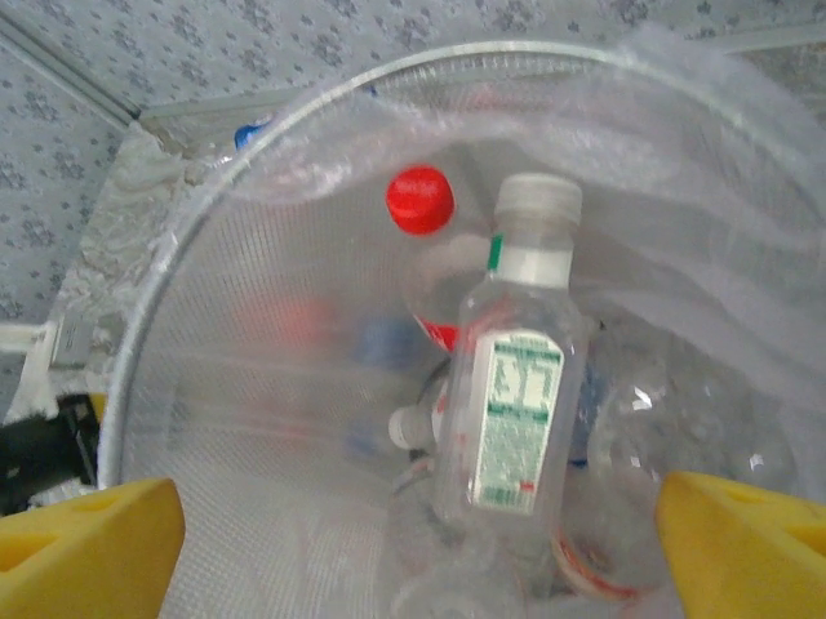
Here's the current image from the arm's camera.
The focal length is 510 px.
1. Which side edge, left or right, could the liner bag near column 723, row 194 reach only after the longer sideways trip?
left
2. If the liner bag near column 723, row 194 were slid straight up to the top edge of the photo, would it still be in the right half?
yes
